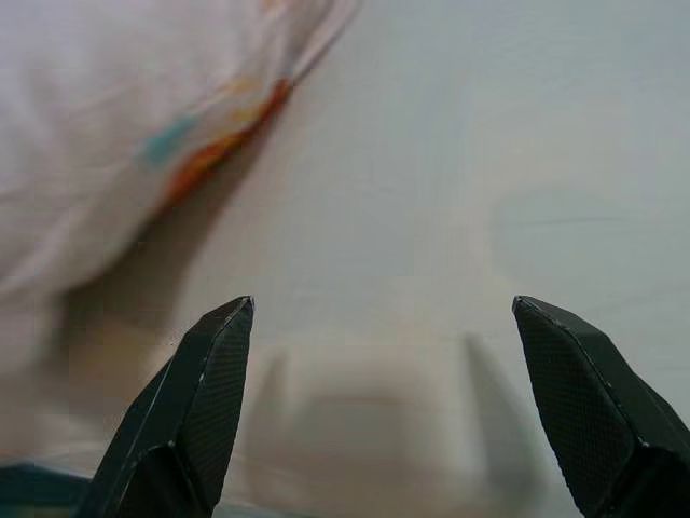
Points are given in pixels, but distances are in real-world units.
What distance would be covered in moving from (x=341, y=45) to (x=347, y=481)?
0.283 m

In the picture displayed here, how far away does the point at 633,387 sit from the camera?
7.3cm

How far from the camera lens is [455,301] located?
0.176m

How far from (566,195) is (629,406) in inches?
5.23

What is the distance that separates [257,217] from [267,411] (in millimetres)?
106

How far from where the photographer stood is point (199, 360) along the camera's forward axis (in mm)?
79

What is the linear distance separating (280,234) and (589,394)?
0.568ft

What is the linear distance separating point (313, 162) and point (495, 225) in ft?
0.368

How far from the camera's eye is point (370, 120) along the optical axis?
257mm

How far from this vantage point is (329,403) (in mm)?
172

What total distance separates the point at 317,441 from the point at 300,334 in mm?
45

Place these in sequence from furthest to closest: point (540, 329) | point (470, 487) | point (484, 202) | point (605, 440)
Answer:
1. point (484, 202)
2. point (470, 487)
3. point (540, 329)
4. point (605, 440)

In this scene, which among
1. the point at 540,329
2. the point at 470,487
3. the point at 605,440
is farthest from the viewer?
the point at 470,487

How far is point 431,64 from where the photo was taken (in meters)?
0.270

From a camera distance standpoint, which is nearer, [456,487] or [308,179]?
[456,487]

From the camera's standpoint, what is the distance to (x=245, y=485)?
6.62 inches

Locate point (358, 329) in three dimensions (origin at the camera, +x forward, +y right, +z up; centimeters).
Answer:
(18.4, 0.6, -3.2)

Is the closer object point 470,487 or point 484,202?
point 470,487

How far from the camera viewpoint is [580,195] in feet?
0.594

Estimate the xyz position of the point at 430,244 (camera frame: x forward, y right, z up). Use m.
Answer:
(0.194, 0.038, 0.004)

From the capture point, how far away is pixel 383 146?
0.241 m

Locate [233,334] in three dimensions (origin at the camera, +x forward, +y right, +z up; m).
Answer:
(0.095, -0.024, -0.017)

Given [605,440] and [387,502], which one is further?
[387,502]
